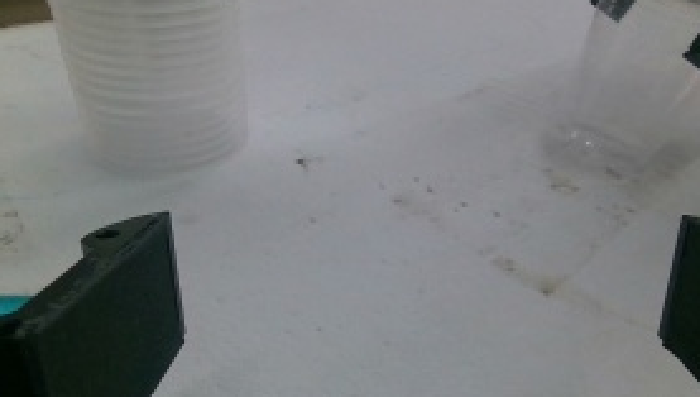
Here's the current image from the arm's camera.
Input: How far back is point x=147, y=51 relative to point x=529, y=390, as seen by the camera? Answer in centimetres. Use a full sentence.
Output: The range offset of point x=147, y=51 beyond point x=529, y=390 is 5.5 centimeters.
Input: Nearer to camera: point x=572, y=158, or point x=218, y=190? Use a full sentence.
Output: In this photo, of point x=572, y=158 and point x=218, y=190, the one closer to the camera is point x=218, y=190.
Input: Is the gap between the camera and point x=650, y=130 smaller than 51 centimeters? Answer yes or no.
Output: Yes
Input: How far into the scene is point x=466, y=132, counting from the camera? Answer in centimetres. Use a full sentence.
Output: In camera coordinates, point x=466, y=132 has a depth of 28.4 centimeters.
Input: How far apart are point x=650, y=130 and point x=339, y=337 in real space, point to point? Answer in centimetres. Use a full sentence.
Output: The vector from point x=650, y=130 to point x=339, y=337 has a length of 21.2 centimeters.
